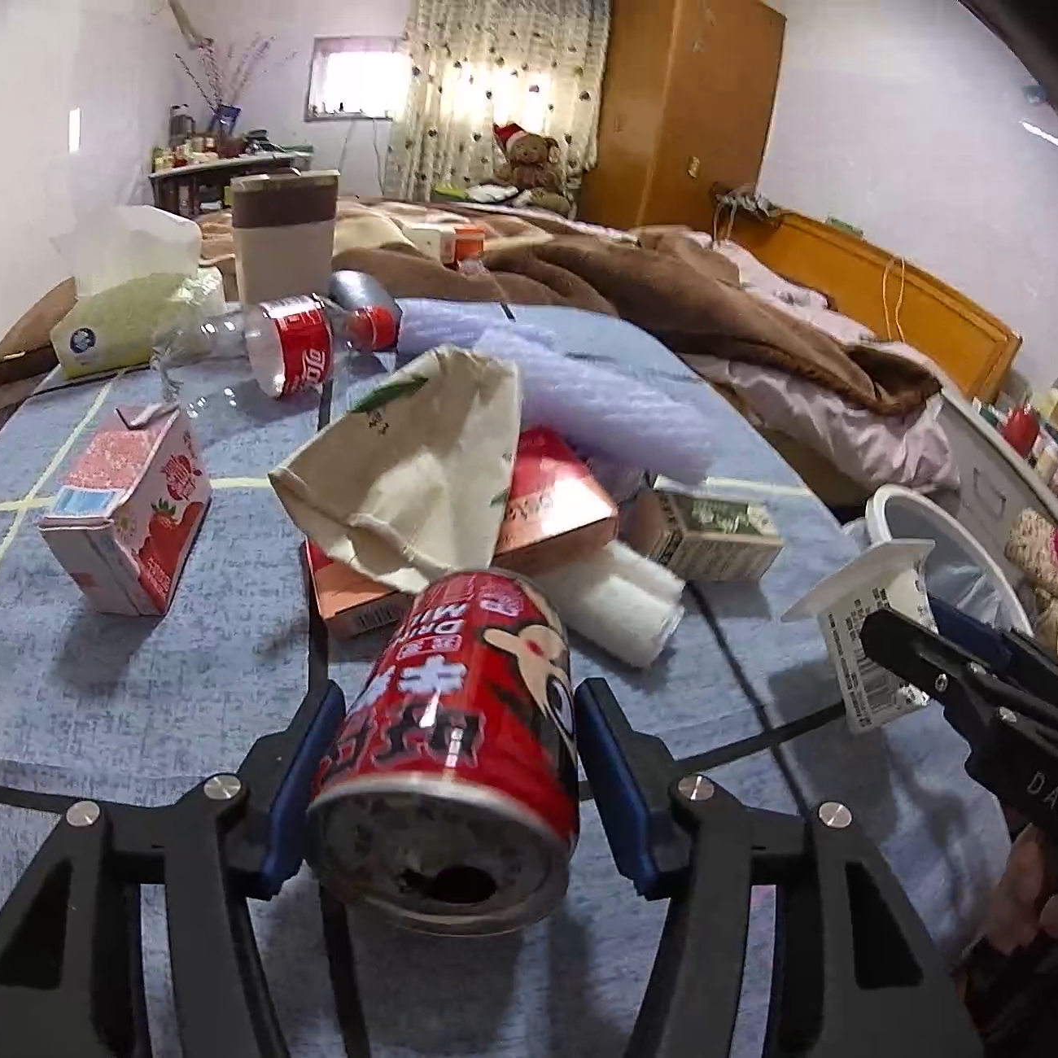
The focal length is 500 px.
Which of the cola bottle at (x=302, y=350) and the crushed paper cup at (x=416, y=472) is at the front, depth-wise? the crushed paper cup
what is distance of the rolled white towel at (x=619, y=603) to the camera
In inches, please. 6.8 inches
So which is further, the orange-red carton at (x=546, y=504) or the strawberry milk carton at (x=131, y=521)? the orange-red carton
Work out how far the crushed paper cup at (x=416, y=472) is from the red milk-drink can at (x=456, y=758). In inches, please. 4.4 inches
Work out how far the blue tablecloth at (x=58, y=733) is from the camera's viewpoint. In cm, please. 12.2 centimetres
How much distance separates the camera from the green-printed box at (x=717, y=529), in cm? 19.5 centimetres
